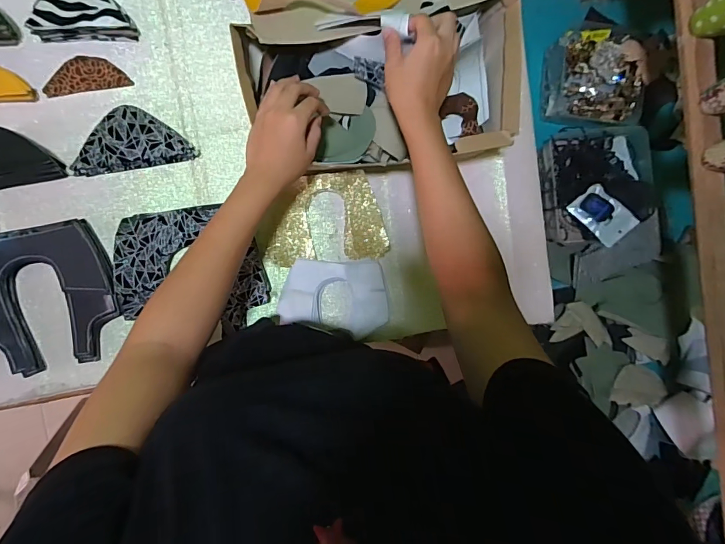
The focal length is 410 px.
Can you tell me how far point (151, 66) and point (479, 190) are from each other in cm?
50.7

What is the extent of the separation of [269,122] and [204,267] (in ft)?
0.563

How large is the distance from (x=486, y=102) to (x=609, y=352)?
0.564 m

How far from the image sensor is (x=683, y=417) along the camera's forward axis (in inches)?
34.56

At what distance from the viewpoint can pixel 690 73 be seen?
0.586 meters

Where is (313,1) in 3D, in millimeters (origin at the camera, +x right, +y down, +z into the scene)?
(-60, -323, 483)

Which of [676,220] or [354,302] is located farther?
[676,220]

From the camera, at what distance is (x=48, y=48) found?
0.494 metres

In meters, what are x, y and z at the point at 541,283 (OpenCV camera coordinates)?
(0.276, 0.019, 0.670)

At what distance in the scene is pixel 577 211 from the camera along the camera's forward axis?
0.769 meters

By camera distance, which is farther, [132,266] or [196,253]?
[132,266]

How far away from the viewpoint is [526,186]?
64.5 centimetres

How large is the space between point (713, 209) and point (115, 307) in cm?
80.8

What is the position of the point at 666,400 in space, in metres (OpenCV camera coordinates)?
(0.622, 0.265, 0.907)

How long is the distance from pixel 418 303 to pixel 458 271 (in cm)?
22.0

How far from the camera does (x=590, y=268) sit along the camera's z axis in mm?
808

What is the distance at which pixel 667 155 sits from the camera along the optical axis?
0.870m

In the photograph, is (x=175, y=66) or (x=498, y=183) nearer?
(x=175, y=66)

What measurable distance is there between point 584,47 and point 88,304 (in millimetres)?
898

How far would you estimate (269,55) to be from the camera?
0.532 metres

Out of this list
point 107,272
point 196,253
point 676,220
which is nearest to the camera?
point 196,253

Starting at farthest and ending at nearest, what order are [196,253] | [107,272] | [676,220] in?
[676,220], [107,272], [196,253]

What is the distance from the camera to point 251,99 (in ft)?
1.525
